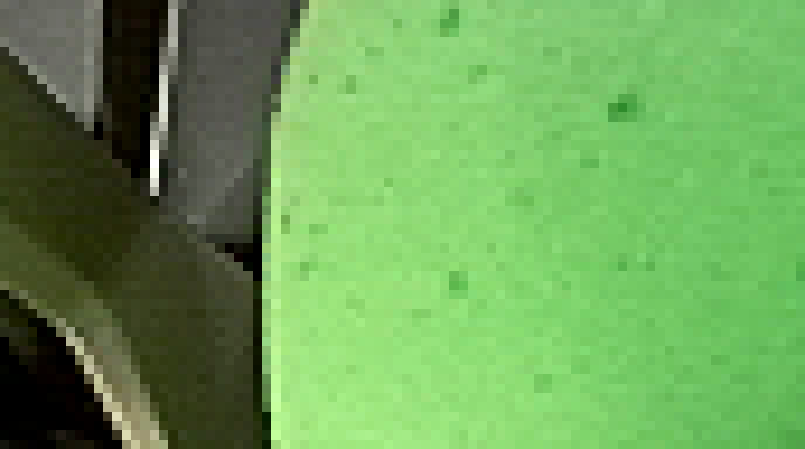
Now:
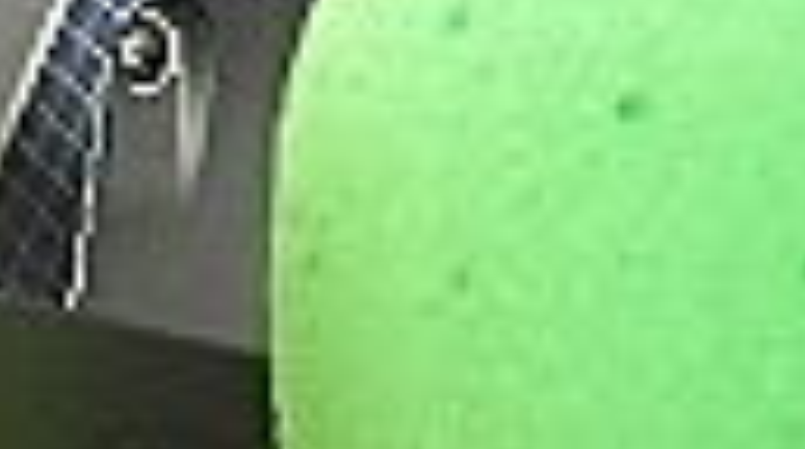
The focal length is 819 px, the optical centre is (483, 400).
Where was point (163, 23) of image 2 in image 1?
out of view
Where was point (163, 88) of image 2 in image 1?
out of view
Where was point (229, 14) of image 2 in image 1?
out of view
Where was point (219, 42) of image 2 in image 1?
out of view
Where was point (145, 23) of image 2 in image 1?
out of view
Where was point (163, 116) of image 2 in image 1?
out of view
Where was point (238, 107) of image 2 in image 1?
out of view
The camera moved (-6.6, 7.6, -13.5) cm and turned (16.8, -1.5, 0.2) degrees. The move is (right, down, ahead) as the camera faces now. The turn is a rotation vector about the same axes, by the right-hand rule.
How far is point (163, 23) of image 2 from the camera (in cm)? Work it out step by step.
Match in image 1: out of view, so can't triangulate
Depth: about 54.1 cm
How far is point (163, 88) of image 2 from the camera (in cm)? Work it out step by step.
Match in image 1: out of view, so can't triangulate
Depth: about 55.2 cm
